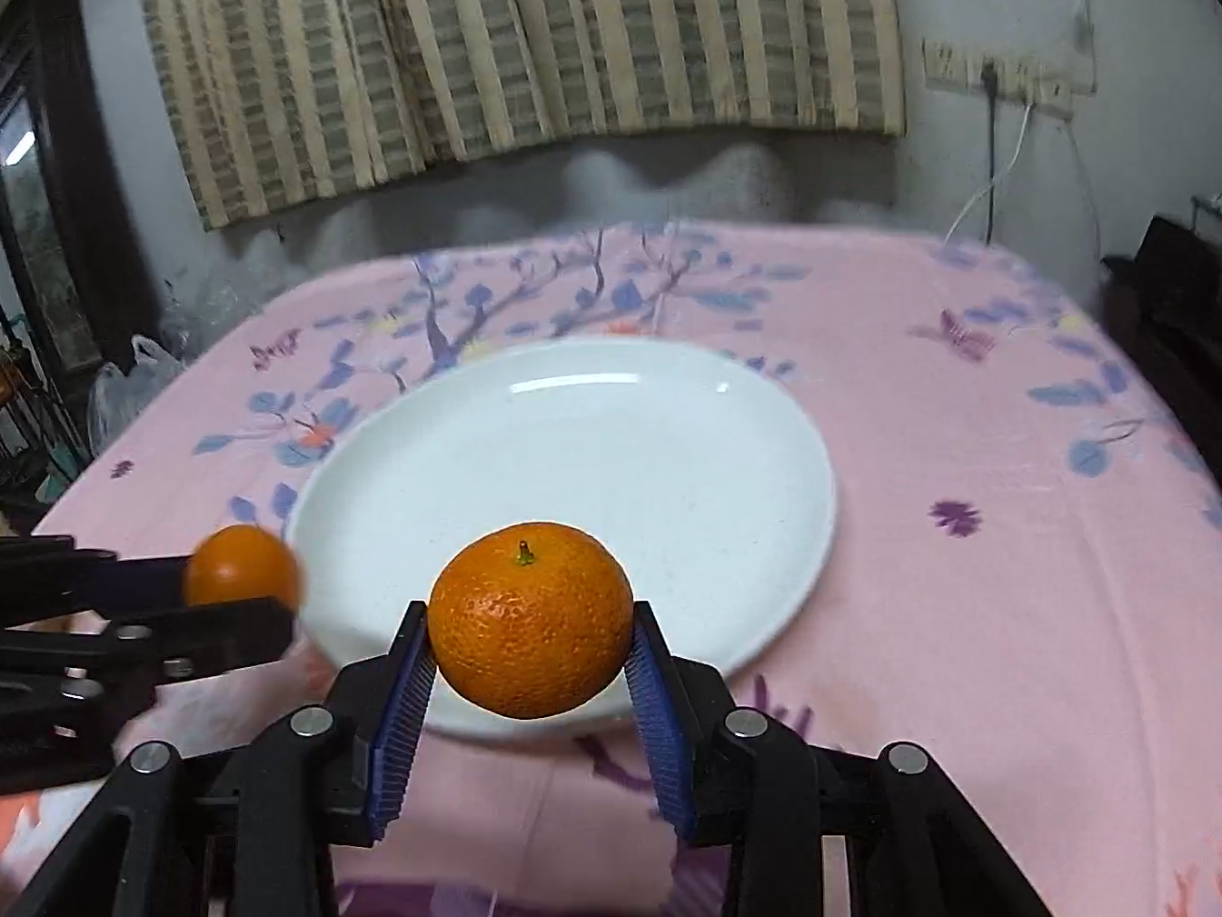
Tell me how wide the stemmed mandarin at pixel (531, 618) is.
=> 4.3 centimetres
which of the stemmed mandarin at pixel (531, 618) and the plate at pixel (620, 448) does the camera see from farther away
=> the plate
How far back from the lens is the striped curtain at pixel (511, 12)?
=> 64.0 centimetres
